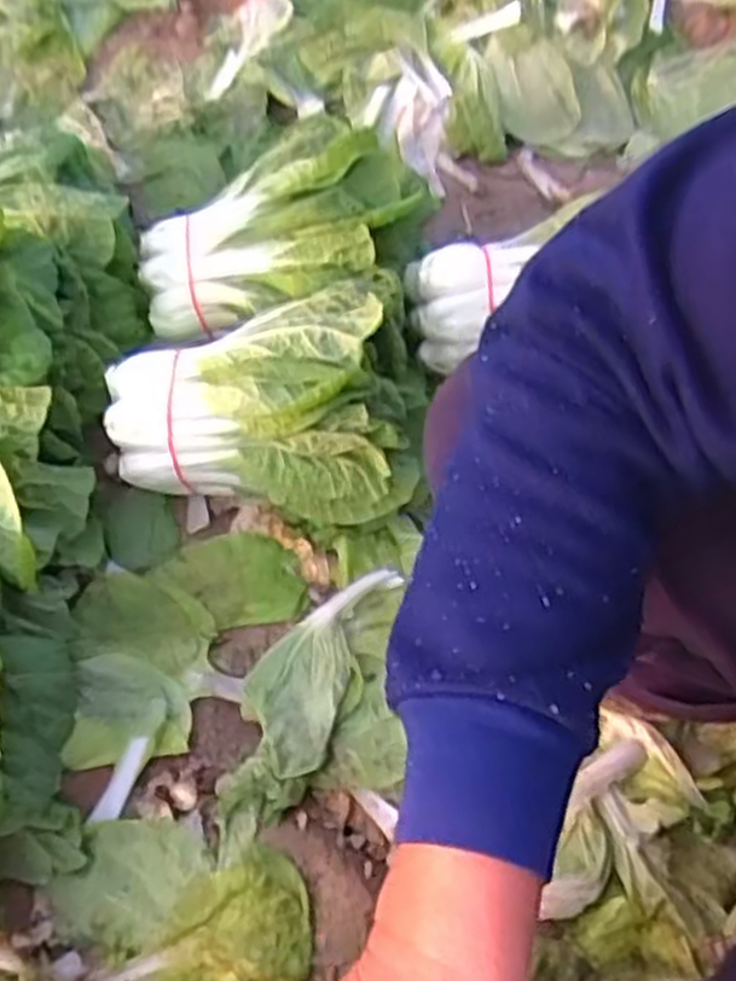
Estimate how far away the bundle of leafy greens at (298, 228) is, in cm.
85.2
